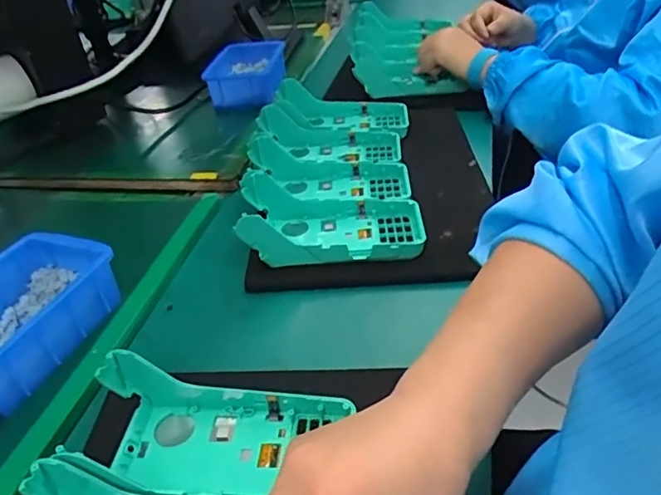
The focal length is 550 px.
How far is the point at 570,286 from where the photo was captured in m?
0.301

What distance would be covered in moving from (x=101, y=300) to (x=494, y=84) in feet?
1.800

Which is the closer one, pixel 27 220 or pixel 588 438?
pixel 588 438

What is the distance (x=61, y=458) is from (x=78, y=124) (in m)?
0.641

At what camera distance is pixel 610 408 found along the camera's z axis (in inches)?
10.03

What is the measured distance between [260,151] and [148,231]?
15.0cm

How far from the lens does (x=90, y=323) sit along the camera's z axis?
17.41 inches

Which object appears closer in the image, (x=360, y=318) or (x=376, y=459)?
(x=376, y=459)

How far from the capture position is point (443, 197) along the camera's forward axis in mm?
571

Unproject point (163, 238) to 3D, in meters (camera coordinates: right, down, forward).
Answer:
(-0.182, -0.009, 0.595)

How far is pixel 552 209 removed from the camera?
0.328m

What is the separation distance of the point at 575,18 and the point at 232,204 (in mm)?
655

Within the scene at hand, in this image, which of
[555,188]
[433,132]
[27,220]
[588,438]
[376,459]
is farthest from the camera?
[433,132]

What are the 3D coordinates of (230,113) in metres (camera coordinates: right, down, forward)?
(-0.143, -0.192, 0.785)

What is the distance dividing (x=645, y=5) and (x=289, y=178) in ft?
1.580

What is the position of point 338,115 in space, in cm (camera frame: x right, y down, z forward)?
(1.1, -17.8, 73.8)

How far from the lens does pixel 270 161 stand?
0.607m

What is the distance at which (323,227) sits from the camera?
553 millimetres

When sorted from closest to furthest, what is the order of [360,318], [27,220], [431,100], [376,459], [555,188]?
[376,459]
[555,188]
[360,318]
[27,220]
[431,100]

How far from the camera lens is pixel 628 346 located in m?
0.247

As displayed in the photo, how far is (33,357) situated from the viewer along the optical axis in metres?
0.397

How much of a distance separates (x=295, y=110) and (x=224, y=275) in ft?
0.876

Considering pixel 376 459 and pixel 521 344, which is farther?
pixel 521 344
